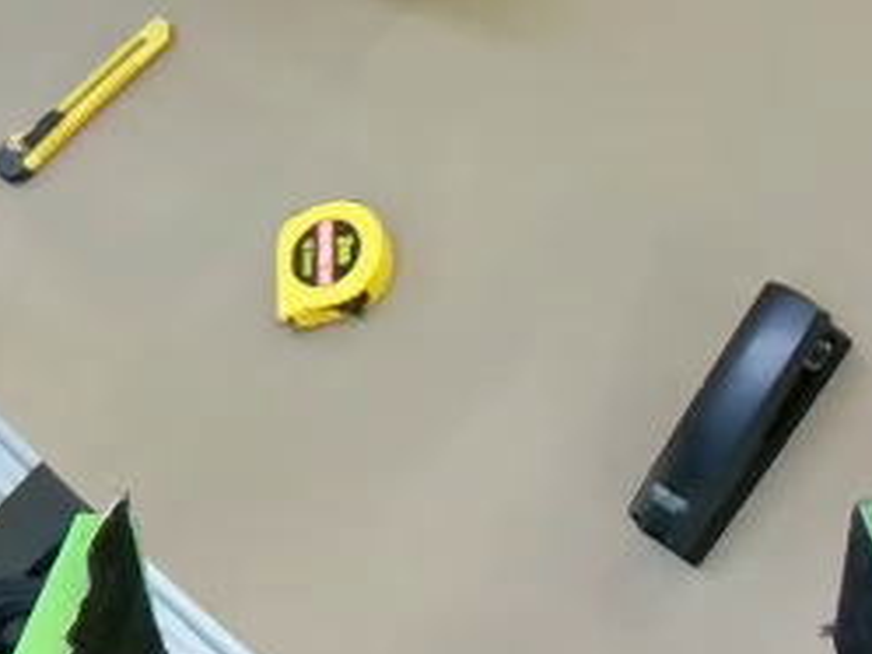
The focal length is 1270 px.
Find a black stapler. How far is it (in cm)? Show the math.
Location: (786, 344)
Opposite edges: (659, 539), (815, 306)
Apparent span = sqrt((815 - 659)^2 + (539 - 306)^2) = 280 px
Actual span: about 11.2 cm
Distance = focal length * actual span / apparent span = 1270 * 11.2 / 280 = 50.8 cm
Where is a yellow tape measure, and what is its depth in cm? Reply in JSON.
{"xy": [334, 257], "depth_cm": 63.2}
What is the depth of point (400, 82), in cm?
70.1
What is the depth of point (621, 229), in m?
0.604
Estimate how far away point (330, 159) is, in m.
0.691
